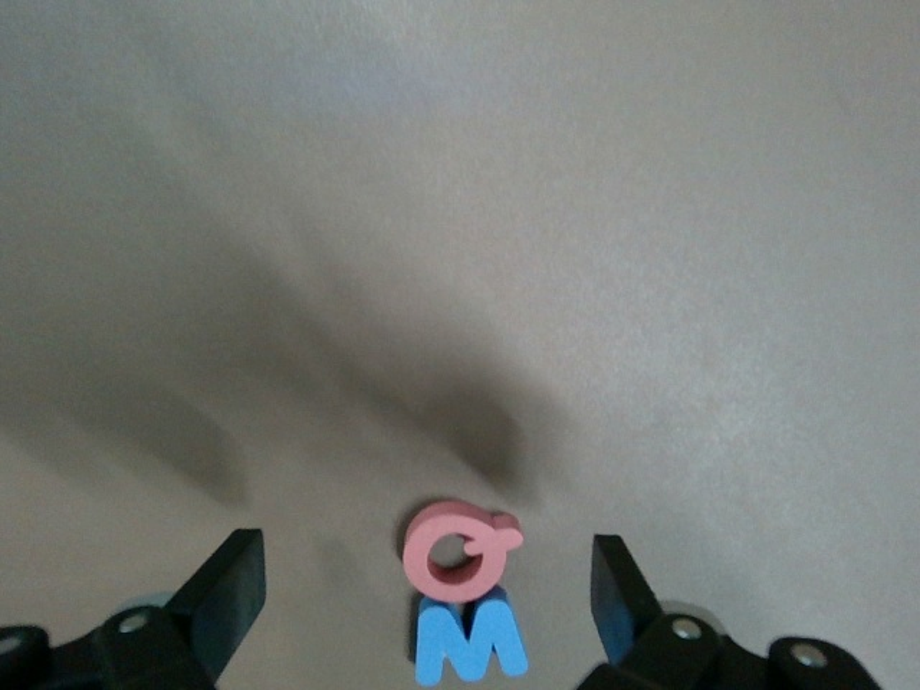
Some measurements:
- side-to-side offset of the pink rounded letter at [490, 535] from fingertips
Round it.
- For the pink rounded letter at [490, 535]: 2 cm to the right.
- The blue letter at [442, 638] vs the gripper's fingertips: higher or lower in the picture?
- The blue letter at [442, 638] is lower in the picture.
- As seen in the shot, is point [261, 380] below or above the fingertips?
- Point [261, 380] appears above the fingertips in the shot.
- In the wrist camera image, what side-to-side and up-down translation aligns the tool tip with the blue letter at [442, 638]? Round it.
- 0 cm to the right and 3 cm down should do it.
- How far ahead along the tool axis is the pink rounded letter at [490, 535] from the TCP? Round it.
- Something like 1 cm.
